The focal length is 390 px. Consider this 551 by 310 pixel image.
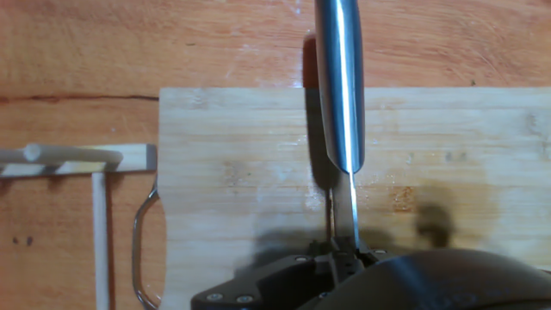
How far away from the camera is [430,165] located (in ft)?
0.90

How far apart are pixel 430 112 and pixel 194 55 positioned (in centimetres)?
18.4

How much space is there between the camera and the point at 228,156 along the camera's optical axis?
11.18 inches

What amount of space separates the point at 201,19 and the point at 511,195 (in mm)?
263

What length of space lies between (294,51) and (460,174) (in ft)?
0.50

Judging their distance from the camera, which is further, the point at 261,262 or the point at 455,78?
the point at 455,78

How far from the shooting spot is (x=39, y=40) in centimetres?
31.0

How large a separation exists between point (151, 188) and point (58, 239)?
0.08 metres

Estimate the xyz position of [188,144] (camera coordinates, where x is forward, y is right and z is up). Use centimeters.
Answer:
(28.5, -6.8, 0.9)

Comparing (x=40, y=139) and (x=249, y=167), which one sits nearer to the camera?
(x=249, y=167)

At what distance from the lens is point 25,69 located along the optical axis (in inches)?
12.15

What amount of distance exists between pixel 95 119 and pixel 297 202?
171mm

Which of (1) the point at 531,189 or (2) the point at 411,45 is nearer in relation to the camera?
(1) the point at 531,189

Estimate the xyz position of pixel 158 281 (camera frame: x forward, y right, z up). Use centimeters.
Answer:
(29.7, -9.3, -9.5)

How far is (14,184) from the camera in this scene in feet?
1.00

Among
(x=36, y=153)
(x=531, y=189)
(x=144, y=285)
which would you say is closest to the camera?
(x=36, y=153)

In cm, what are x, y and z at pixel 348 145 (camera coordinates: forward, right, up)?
(18.4, 3.2, 0.5)

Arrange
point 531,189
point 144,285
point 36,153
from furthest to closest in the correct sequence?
point 144,285
point 531,189
point 36,153

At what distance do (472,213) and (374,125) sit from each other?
9.1 cm

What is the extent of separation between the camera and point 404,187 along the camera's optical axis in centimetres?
27.5

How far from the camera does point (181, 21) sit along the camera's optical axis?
310 mm

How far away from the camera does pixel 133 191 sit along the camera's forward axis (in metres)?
0.30

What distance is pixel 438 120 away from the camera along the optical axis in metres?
0.28
